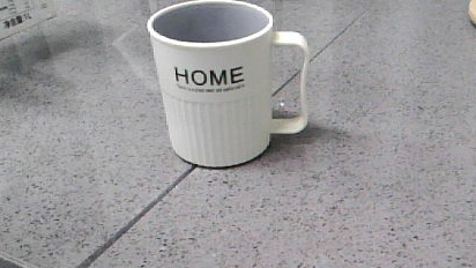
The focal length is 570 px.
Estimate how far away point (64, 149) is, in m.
0.427
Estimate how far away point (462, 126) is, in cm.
45.1
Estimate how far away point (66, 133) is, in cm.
44.5
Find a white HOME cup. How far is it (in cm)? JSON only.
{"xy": [212, 45], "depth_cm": 34.3}
